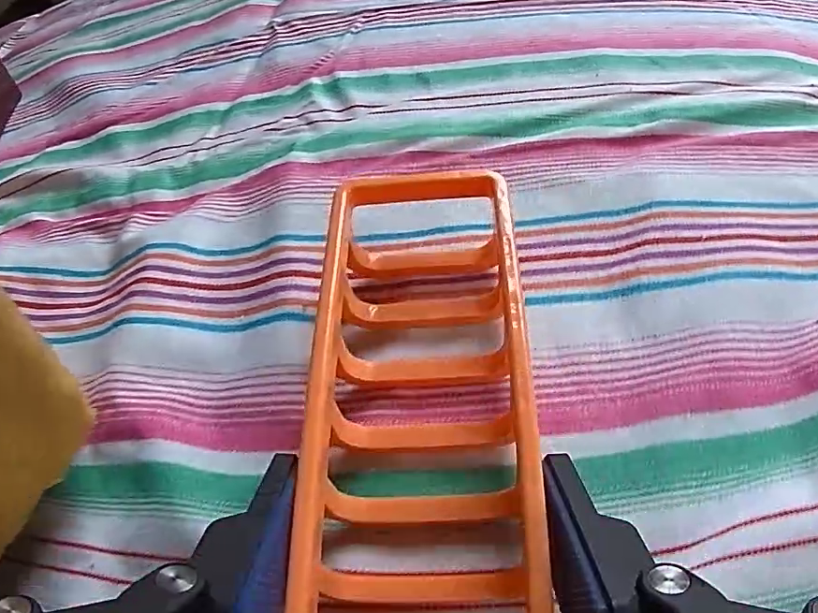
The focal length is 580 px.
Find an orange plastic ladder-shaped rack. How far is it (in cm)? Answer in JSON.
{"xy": [314, 582], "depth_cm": 9.8}
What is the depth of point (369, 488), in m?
0.132
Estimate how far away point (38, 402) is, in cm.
11.2
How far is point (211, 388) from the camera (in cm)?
15.4
